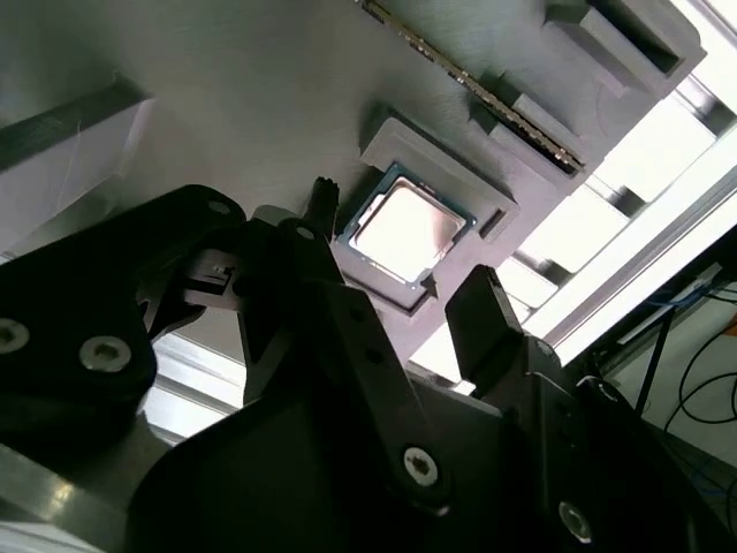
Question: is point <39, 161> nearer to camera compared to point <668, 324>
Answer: Yep

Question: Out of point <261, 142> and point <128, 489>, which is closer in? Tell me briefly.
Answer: point <128, 489>

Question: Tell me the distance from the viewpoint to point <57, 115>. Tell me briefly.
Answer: It's 4.8 in away.

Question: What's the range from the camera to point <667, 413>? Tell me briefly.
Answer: About 51.0 in.

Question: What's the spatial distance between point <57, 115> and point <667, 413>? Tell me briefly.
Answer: I get 61.9 in.

